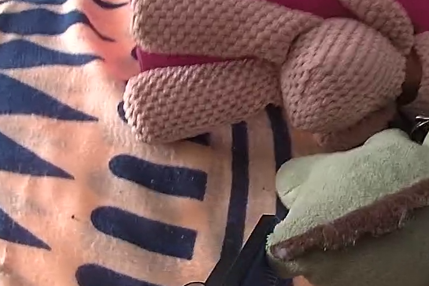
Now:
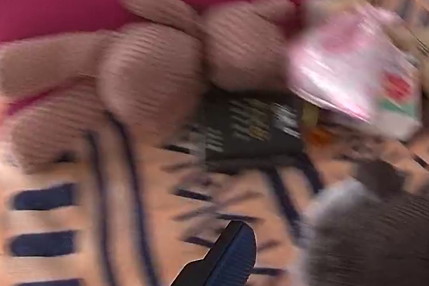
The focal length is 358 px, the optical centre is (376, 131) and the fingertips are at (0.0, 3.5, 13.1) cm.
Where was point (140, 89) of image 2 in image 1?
[328, 95]
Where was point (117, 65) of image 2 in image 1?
[311, 57]
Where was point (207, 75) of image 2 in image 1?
[401, 102]
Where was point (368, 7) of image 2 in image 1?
out of view
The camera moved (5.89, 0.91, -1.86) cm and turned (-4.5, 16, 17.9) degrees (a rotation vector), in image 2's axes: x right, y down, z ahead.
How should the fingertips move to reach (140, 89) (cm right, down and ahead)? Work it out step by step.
Same point in image 1: (328, 95)
Lens distortion: too large to triangulate
Depth ≈ 15.7 cm
Right of the camera ≈ -12.4 cm
Down from the camera ≈ -2.2 cm
Offset = (right, down, depth) - fingertips = (-12.4, -2.2, 15.7) - (0.0, 3.5, 13.1) = (-12.4, -5.7, 2.6) cm
Would closing now pinch that exact spot? no
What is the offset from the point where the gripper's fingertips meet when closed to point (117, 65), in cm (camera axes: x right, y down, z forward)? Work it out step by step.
Same point in image 1: (311, 57)
Lens distortion: too large to triangulate
Depth ≈ 14.5 cm
Right of the camera ≈ -13.2 cm
Down from the camera ≈ -3.4 cm
Offset = (right, down, depth) - fingertips = (-13.2, -3.4, 14.5) - (0.0, 3.5, 13.1) = (-13.2, -6.9, 1.4) cm
Would closing now pinch that exact spot? no
